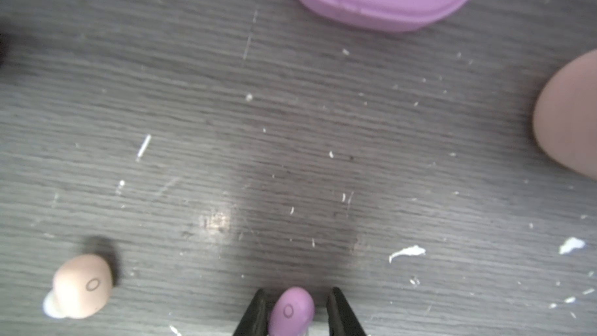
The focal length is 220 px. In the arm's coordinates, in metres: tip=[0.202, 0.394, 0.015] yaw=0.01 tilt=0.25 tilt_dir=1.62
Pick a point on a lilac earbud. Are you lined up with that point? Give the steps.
Lilac earbud: at (293, 311)
Spot straight below the gripper: (297, 299)
Gap right in the image ≈ -0.002 m
Gap up in the image ≈ -0.003 m
Image right, in the arm's axes = (cos(yaw), sin(yaw)) = (cos(0.01), sin(0.01)) = (1.000, 0.010)
Image up, in the arm's axes = (-sin(yaw), cos(yaw)) = (-0.010, 1.000)
Move = gap right · image right + gap up · image up = -0.002 · (1.000, 0.010) + (-0.003) · (-0.010, 1.000) = (-0.002, -0.003) m
New position = tip + move = (0.202, 0.394) + (-0.002, -0.003) = (0.200, 0.391) m
Length of the move = √((-0.002)² + (-0.003)²) = 0.004 m
Lined up (within 0.02 m)? 0.004 < 0.02, so yes
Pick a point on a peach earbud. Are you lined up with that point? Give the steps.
Peach earbud: at (79, 294)
Spot straight below the gripper: (297, 299)
Gap right in the image ≈ -0.079 m
Gap up in the image ≈ 0.013 m
Image right, in the arm's axes = (cos(yaw), sin(yaw)) = (cos(0.01), sin(0.01)) = (1.000, 0.010)
Image up, in the arm's axes = (-sin(yaw), cos(yaw)) = (-0.010, 1.000)
Move = gap right · image right + gap up · image up = -0.079 · (1.000, 0.010) + 0.013 · (-0.010, 1.000) = (-0.079, 0.012) m
New position = tip + move = (0.202, 0.394) + (-0.079, 0.012) = (0.123, 0.406) m
Length of the move = √((-0.079)² + 0.012²) = 0.080 m
Lined up (within 0.02 m)? 0.080 ≥ 0.02, so no
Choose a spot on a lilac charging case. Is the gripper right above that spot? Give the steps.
Lilac charging case: at (384, 3)
Spot straight below the gripper: (297, 299)
Gap right in the image ≈ 0.024 m
Gap up in the image ≈ 0.098 m
Image right, in the arm's axes = (cos(yaw), sin(yaw)) = (cos(0.01), sin(0.01)) = (1.000, 0.010)
Image up, in the arm's axes = (-sin(yaw), cos(yaw)) = (-0.010, 1.000)
Move = gap right · image right + gap up · image up = 0.024 · (1.000, 0.010) + 0.098 · (-0.010, 1.000) = (0.023, 0.098) m
New position = tip + move = (0.202, 0.394) + (0.023, 0.098) = (0.225, 0.492) m
Length of the move = √(0.023² + 0.098²) = 0.101 m
Lined up (within 0.02 m)? 0.101 ≥ 0.02, so no
